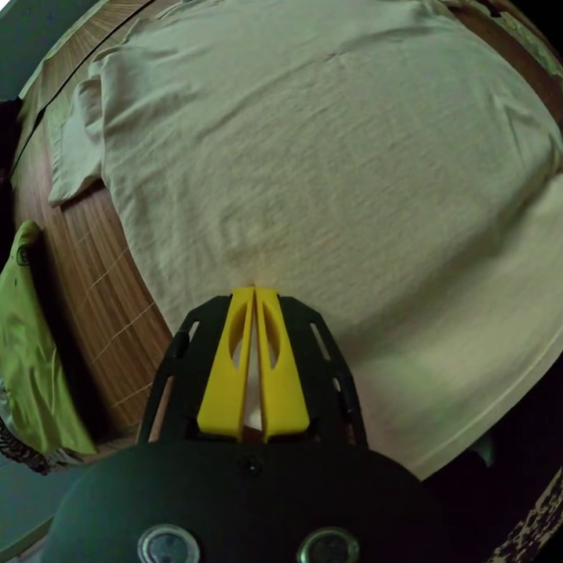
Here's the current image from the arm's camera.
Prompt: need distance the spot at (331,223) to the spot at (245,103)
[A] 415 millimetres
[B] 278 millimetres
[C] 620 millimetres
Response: B

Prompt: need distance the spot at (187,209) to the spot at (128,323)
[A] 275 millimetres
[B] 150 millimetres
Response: A

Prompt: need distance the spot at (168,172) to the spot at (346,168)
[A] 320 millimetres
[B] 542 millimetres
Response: A

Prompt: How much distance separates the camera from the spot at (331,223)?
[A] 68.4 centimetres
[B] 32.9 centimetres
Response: B

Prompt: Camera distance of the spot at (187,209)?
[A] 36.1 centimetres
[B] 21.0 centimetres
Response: A

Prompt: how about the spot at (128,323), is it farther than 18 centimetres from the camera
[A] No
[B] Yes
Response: B

